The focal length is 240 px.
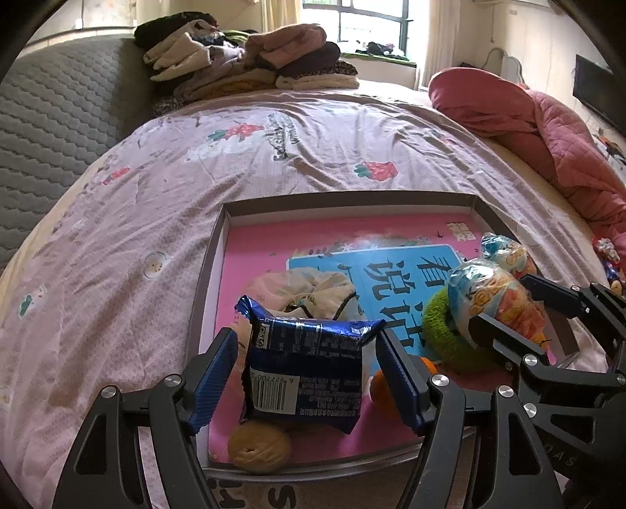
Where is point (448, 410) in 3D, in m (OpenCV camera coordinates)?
(0.044, 0.044, 0.056)

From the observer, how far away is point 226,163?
0.329m

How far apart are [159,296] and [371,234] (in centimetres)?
20.7

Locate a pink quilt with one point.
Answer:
(548,129)

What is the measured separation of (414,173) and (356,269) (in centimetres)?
22.6

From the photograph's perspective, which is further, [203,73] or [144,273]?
[203,73]

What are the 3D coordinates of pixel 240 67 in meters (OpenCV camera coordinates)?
(-0.315, -0.923, 0.790)

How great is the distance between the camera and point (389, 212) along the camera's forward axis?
24.8 cm

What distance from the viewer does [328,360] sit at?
0.103 metres

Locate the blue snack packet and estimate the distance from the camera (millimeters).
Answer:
(305, 371), 102 millimeters

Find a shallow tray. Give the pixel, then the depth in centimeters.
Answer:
(352, 199), 24.0 centimeters

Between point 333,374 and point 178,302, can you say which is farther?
point 178,302

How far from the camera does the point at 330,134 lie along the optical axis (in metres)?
0.402

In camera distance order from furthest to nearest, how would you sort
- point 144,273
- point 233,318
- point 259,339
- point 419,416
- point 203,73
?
point 203,73, point 144,273, point 233,318, point 259,339, point 419,416

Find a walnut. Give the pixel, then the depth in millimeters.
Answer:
(258, 446), 92 millimeters

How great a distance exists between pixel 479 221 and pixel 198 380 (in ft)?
1.040

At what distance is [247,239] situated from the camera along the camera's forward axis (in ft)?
0.747

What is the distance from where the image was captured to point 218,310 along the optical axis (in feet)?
0.578

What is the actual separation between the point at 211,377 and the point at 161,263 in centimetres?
17.1

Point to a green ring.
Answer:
(438, 325)

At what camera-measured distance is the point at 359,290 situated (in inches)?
7.37

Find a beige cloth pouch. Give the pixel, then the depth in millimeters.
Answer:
(308, 289), 146 millimeters

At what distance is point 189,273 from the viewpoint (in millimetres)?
201
